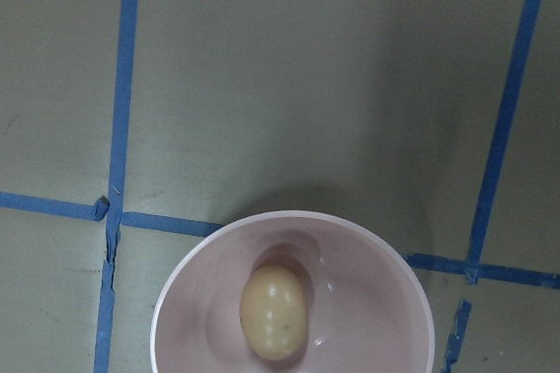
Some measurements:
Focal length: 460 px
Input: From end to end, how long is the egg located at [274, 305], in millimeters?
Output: about 58 millimetres
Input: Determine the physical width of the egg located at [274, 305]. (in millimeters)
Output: about 41 millimetres
